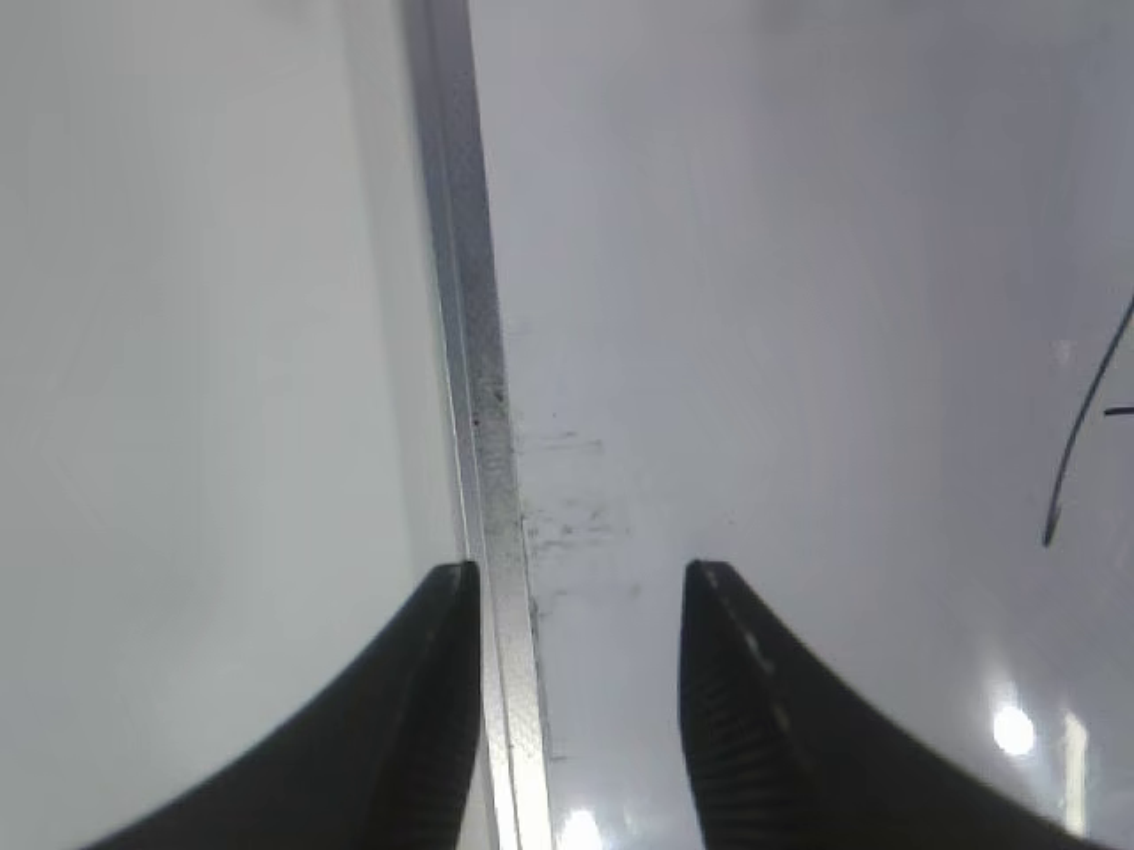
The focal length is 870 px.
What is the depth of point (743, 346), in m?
0.262
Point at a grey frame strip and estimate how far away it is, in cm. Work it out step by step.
Pixel: (438, 34)
Edges: (454, 427), (509, 421)
Size in the image = sqrt((509 - 454)**2 + (427 - 421)**2) = 55 px
True size ~ 1.6 cm
Distance from the camera = focal length * true size / size in the image = 870 * 1.6 / 55 = 25.3 cm
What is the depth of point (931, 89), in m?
0.259
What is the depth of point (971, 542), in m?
0.286
